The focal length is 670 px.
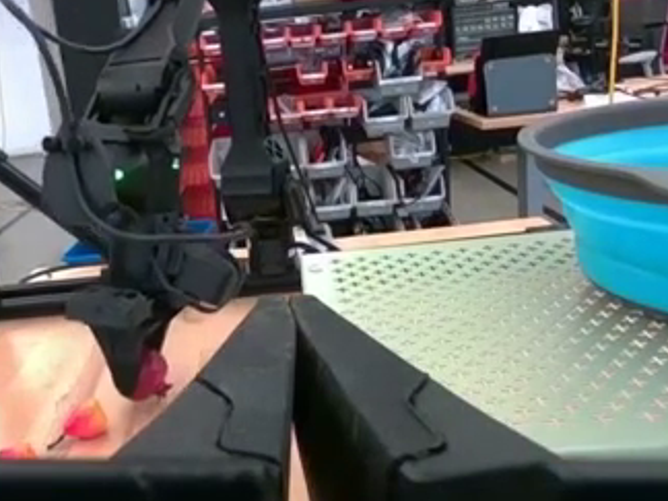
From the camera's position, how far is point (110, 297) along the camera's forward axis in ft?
1.57

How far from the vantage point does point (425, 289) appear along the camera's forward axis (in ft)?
1.29

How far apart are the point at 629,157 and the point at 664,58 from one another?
3982mm

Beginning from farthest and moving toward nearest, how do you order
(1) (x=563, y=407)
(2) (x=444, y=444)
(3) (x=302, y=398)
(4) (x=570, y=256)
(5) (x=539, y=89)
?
(5) (x=539, y=89) > (4) (x=570, y=256) > (1) (x=563, y=407) > (3) (x=302, y=398) > (2) (x=444, y=444)

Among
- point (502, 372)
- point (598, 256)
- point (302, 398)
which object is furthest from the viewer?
point (598, 256)

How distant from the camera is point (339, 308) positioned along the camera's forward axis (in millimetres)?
373

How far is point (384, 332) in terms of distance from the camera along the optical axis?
33.8cm

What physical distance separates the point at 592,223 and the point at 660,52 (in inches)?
152.66

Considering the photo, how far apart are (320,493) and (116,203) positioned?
42.3 centimetres

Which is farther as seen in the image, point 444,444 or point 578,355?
point 578,355

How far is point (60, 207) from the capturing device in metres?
0.46

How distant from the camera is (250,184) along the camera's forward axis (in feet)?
2.47

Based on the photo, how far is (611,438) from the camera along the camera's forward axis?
0.826 ft

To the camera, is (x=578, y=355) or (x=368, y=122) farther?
(x=368, y=122)

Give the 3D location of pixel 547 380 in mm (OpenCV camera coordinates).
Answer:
(83, 51, 288)

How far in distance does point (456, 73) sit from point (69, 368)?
207.4cm

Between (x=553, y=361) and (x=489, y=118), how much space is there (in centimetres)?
211.7

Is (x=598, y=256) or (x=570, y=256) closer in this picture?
(x=598, y=256)

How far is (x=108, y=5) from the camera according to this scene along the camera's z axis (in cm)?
385.4

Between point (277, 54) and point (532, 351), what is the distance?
2119 mm

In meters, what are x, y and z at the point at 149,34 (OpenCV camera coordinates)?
(-0.157, -0.185, 0.543)

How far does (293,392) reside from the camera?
0.266 feet

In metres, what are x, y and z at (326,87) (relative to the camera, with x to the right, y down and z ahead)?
(-0.032, -0.575, 2.350)
